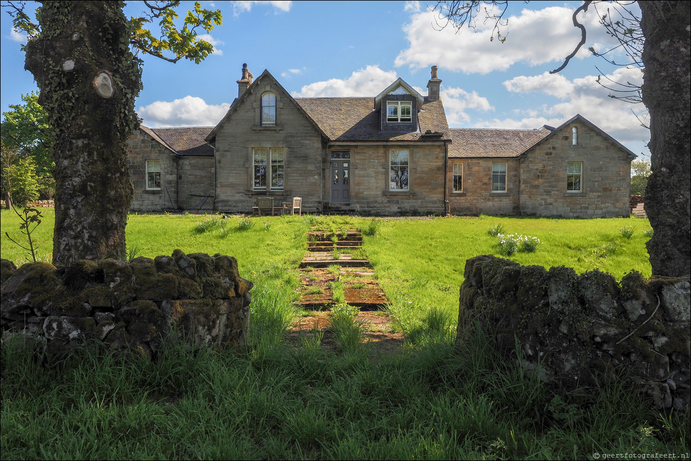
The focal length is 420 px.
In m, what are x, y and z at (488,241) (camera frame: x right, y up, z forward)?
(4.34, -0.32, 12.65)

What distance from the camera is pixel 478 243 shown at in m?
12.4

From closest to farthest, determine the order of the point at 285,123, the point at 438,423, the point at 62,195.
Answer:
the point at 438,423, the point at 62,195, the point at 285,123

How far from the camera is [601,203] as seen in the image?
80.6 feet

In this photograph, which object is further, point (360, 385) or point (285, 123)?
point (285, 123)

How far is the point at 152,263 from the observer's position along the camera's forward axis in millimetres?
3662

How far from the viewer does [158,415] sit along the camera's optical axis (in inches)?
109

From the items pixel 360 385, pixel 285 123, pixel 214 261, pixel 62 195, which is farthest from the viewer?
pixel 285 123

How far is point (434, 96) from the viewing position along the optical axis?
1069 inches

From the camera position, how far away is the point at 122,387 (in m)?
3.04

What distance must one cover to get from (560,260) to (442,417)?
9.63 metres

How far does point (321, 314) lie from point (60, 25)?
5.09 meters

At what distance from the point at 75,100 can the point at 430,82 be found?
25.1 metres

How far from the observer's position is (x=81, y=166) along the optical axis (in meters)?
5.09

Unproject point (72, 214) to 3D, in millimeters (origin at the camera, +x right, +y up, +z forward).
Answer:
(-3335, 200, 5090)

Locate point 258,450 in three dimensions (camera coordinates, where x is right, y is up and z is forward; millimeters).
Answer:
(-540, -1364, 2582)

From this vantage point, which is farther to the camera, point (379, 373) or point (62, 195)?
point (62, 195)

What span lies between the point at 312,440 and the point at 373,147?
66.8ft

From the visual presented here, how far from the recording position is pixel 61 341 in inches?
126

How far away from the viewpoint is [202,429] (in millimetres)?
2666

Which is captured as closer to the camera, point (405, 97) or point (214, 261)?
point (214, 261)

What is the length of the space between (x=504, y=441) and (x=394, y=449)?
0.77 meters

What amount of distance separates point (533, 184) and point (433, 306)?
827 inches
